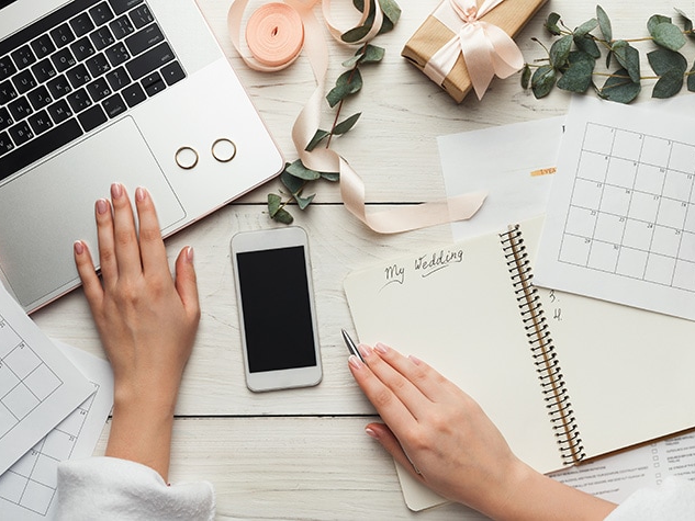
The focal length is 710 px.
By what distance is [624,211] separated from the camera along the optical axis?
2.67 ft

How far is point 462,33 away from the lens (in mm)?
763

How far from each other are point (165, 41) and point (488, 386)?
52 centimetres

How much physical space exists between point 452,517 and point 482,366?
170mm

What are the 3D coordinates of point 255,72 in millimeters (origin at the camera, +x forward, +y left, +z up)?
(806, 105, 215)

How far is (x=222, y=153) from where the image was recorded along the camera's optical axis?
762 millimetres

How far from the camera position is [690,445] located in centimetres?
79

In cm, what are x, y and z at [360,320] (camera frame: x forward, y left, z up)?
(79, -1, -7)

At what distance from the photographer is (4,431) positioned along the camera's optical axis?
756 millimetres

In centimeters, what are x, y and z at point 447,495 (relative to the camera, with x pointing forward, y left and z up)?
(77, -11, -25)

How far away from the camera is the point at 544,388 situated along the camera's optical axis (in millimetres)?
792

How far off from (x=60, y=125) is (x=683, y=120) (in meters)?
0.69

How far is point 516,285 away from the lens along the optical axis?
0.80 meters

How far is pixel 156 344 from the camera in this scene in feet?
2.50

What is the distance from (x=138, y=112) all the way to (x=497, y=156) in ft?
1.31

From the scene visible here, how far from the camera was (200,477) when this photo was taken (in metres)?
0.78

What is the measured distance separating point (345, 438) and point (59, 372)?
32cm

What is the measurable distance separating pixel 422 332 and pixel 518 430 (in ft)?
0.50
